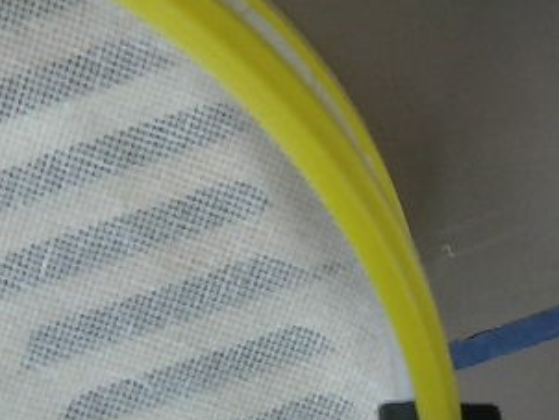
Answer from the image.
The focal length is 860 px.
### Now determine: the spot at (128, 417) or the spot at (454, 317), which is farther from the camera?
the spot at (454, 317)

### Now determine: the spot at (354, 163) or the spot at (210, 265), which is farther from the camera?
the spot at (210, 265)

### Now determine: the spot at (139, 339) or the spot at (291, 10), which is farther from the camera?
the spot at (291, 10)

### Calculate the distance from the spot at (291, 10) to the spot at (230, 110). Give it in cm.
about 10.4 centimetres

### what is distance of the spot at (230, 110) to the camera
Give it in cm.
about 15.3 centimetres

### Tell me the distance between the spot at (139, 339) and the spot at (210, 265). Give it in cm.
about 2.2 centimetres

### Checking: how far is the spot at (354, 163) from the spot at (454, 317) (cm)?
about 15.6 centimetres

